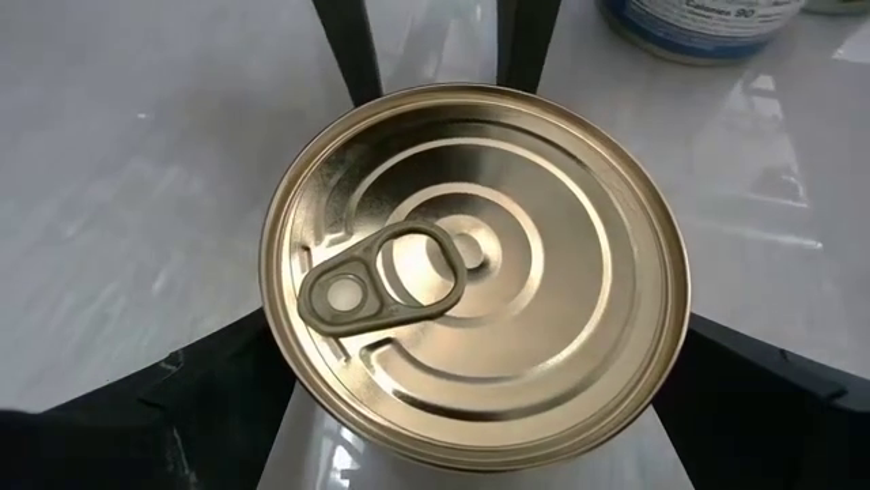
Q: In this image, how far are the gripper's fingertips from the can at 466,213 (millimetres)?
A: 31 millimetres
